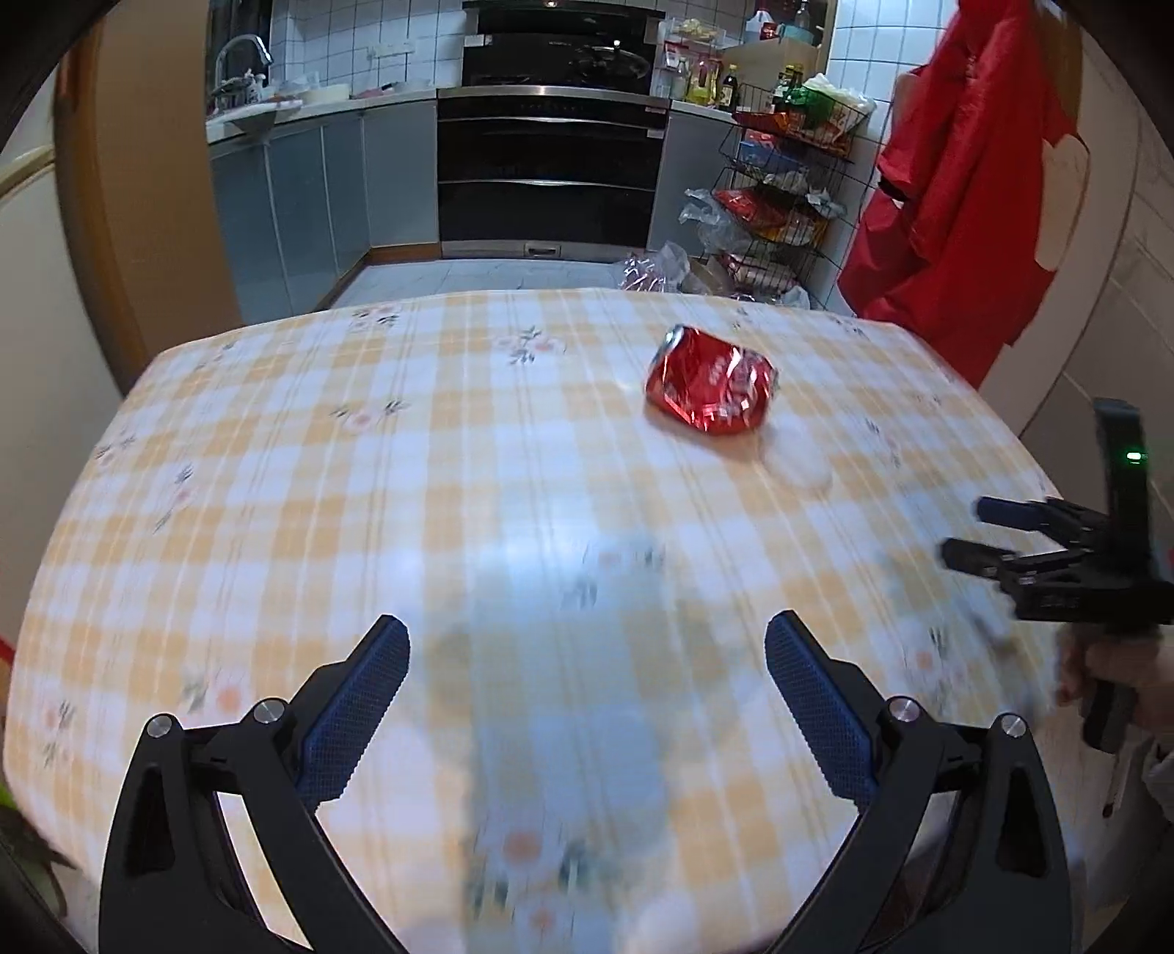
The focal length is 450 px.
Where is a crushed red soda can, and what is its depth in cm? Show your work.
Location: (709, 390)
Edge pixels: (652, 361), (767, 407)
Apparent span = √((767 - 652)² + (407 - 361)²) = 124 px
Actual span ≈ 9.4 cm
Distance from the camera = focal length × actual span / apparent span = 450 × 9.4 / 124 = 34.1 cm
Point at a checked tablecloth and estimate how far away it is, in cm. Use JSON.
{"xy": [439, 478], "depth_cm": 29.0}
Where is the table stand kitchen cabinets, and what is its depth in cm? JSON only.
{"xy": [293, 191], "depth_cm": 92.2}
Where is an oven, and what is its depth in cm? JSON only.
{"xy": [551, 169], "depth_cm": 150.4}
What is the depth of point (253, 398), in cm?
33.1
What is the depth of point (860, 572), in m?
0.269
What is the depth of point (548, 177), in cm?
153.0
